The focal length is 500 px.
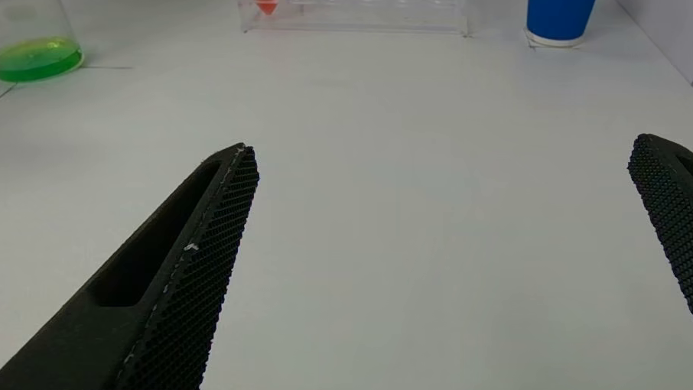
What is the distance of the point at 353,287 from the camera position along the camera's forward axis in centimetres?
26.6

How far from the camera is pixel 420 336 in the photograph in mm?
241

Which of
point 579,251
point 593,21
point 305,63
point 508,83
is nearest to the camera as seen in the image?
point 579,251

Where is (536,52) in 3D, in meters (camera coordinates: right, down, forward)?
(0.187, -0.140, 0.466)

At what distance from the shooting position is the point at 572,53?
461mm

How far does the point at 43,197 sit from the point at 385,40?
320 mm

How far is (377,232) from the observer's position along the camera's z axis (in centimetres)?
29.5

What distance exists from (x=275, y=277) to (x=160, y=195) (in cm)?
10.8

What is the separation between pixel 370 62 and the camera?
46.1cm

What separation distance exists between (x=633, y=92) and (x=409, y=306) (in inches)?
11.85

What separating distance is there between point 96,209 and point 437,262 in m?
0.211

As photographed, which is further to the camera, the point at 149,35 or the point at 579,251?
the point at 149,35

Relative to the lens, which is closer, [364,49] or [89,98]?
[89,98]

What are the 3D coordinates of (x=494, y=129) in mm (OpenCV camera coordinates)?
(114, -50, 369)

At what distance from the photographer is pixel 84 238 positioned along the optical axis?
1.009 feet

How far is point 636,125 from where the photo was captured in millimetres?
365

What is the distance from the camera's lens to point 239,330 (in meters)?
0.252

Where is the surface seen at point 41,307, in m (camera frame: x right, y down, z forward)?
(-0.152, 0.056, 0.271)

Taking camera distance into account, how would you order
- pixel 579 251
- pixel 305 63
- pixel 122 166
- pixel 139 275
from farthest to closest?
pixel 305 63 > pixel 122 166 > pixel 579 251 > pixel 139 275

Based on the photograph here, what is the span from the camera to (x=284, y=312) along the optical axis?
25.7 cm

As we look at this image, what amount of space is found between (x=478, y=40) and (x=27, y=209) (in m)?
0.403

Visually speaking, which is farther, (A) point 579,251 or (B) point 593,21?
(B) point 593,21

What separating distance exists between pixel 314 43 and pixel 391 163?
21.0 cm
